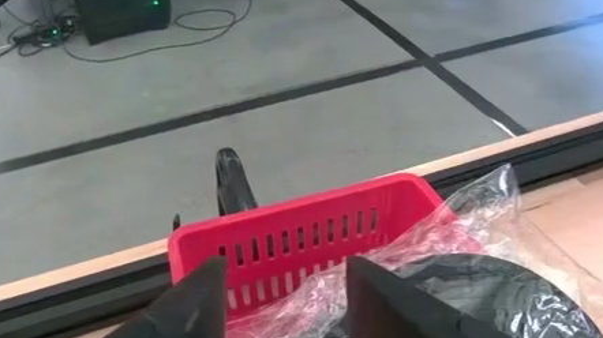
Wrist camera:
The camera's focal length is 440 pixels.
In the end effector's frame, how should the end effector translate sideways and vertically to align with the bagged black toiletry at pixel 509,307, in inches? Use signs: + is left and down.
[-2.6, 0.8]
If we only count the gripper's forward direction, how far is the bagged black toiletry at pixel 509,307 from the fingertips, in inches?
0.6
